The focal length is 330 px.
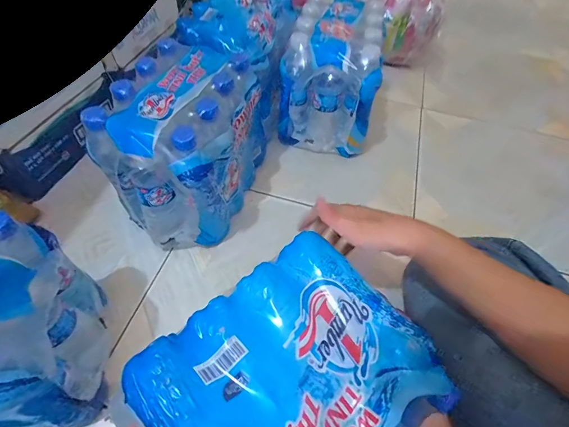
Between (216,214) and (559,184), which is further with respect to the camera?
(559,184)

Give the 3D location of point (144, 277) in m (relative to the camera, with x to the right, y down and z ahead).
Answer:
(-0.220, 0.101, 0.514)

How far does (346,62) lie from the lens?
553 mm

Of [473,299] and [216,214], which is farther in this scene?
[216,214]

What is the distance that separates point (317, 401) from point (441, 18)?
2.940 ft

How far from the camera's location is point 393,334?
323 mm

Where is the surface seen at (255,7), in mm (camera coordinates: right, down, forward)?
(-53, -385, 610)

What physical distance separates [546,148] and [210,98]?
78.3 centimetres

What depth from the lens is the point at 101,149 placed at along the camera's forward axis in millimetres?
442

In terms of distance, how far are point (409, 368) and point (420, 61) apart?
84.7cm

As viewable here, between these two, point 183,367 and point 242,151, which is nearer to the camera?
point 183,367

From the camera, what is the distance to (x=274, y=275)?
1.148 ft

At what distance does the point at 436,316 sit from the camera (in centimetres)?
42.4

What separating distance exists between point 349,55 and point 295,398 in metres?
0.513

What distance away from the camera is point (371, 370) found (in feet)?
1.005

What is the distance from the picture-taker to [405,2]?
0.797 meters

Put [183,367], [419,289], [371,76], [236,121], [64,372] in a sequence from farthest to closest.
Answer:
[371,76]
[236,121]
[419,289]
[64,372]
[183,367]

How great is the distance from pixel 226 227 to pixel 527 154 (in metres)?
0.704

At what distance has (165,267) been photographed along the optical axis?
53.0 centimetres

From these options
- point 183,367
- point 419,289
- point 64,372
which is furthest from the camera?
point 419,289

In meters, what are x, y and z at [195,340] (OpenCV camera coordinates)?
(-0.084, 0.119, 0.308)

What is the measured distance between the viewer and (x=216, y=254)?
55.0 cm

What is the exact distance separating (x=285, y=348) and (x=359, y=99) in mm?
466
